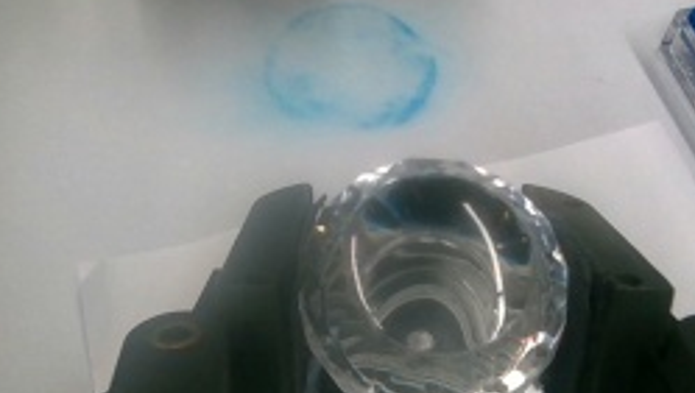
Work out how far the stamp at pixel 428,291 is from the camera's viewpoint.
8.7 cm
how far away is the spot at 325,263 from the stamp at pixel 428,291
1.6 cm
Please give distance of the spot at 238,313 from the spot at 154,271.
7.8 cm
Judge whether the spot at 330,101 lies more than 10 cm away from the camera.
yes
